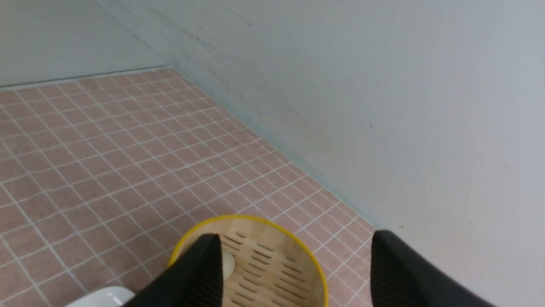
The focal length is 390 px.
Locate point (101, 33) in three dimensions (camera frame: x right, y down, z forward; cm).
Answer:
(-52.6, -37.1, 113.7)

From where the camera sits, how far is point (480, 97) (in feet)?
1.923

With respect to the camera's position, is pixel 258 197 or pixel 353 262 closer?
pixel 353 262

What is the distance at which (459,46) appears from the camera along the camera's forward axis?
1.913ft

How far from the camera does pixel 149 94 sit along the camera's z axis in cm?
94.8

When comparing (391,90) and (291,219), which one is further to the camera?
(291,219)

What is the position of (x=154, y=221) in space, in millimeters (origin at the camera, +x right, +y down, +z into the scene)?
(-208, 100, 639)

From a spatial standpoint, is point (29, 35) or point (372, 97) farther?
point (29, 35)

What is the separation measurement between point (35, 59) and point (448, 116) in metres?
0.915

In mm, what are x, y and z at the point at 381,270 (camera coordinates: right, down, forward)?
(28, 31, 107)

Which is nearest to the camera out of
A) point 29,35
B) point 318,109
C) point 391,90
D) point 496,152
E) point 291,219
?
point 496,152

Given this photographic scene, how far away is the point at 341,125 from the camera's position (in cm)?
76.5

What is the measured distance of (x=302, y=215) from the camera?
756 mm

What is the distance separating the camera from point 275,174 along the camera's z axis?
83.7 centimetres

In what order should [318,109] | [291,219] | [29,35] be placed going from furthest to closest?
[29,35] → [318,109] → [291,219]

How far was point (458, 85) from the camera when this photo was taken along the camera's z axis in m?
0.601

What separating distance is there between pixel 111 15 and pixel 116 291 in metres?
1.009

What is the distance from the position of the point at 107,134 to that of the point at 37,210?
0.764 ft

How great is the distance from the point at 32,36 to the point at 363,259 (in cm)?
98.3

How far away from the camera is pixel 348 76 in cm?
72.0

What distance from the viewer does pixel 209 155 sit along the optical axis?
0.822 meters

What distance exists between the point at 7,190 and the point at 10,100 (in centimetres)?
26.9

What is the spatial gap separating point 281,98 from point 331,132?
5.54 inches
